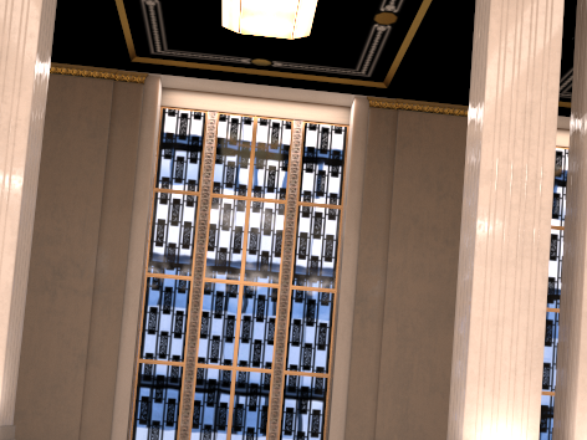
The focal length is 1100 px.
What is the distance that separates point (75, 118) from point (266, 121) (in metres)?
2.98

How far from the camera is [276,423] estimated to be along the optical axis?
1677 centimetres

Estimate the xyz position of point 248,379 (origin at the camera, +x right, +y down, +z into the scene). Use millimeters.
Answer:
(-703, 2480, 16882)

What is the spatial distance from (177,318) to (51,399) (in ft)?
7.46

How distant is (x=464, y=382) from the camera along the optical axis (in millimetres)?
9801

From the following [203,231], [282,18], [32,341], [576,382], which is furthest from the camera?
[203,231]

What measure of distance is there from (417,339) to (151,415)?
4.24 m

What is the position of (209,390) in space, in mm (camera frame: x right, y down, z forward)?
(-1295, 2644, 16822)

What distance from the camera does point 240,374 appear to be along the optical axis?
665 inches

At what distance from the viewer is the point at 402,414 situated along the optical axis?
16282 millimetres

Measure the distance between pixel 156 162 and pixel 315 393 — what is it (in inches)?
173

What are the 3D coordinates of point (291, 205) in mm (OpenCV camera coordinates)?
(-24, -215, 17374)

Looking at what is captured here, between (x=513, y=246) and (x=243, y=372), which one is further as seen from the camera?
(x=243, y=372)

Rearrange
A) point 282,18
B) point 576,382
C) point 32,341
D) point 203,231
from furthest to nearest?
point 203,231
point 32,341
point 282,18
point 576,382

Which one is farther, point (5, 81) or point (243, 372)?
point (243, 372)

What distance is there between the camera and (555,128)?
1019 centimetres

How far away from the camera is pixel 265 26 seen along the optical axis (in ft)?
47.1

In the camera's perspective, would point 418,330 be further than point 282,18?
Yes

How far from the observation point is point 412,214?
16.8 m

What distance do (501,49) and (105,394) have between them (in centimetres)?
857

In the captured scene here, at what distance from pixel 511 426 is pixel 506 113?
9.45 feet

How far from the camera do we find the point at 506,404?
9.71 m

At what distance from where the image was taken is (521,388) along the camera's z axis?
9.75 m
